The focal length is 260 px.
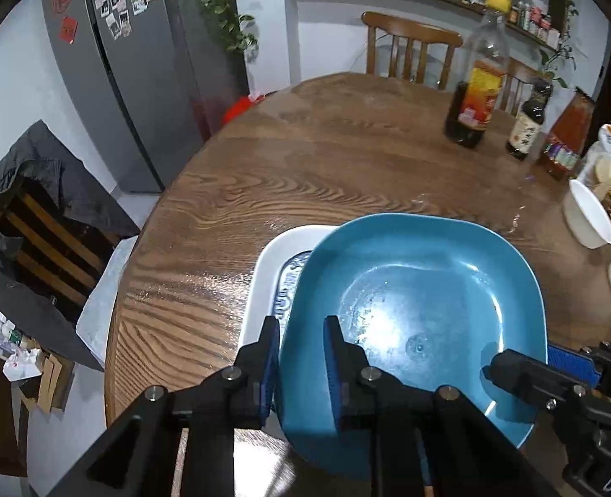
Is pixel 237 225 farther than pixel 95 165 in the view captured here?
No

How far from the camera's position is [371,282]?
0.139m

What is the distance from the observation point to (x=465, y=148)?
304 millimetres

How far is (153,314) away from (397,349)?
183 millimetres

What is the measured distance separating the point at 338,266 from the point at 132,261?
0.200 m

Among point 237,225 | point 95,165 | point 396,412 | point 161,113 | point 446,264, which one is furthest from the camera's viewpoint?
point 95,165

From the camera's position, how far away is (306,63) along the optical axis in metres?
1.130

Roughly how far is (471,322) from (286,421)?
108 mm

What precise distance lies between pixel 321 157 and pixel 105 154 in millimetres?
1565

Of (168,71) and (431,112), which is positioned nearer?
(431,112)

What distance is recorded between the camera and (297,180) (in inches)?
10.22

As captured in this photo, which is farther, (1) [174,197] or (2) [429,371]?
(1) [174,197]

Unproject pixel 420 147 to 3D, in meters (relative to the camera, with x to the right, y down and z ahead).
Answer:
(0.152, -0.135, 0.298)

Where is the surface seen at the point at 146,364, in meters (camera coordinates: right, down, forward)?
(-0.124, 0.088, 0.156)

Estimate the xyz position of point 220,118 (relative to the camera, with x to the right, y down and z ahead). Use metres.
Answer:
(-0.408, -0.632, 1.078)

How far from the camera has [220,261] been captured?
208mm

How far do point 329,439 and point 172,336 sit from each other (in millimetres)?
142

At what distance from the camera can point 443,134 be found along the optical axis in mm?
323

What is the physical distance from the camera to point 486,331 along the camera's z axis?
4.29 inches

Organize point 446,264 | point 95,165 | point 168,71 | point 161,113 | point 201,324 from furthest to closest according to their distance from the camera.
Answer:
1. point 95,165
2. point 161,113
3. point 168,71
4. point 201,324
5. point 446,264

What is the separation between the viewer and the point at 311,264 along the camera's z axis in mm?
132

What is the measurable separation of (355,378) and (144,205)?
5.316 feet

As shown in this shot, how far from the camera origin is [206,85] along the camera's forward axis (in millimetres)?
884
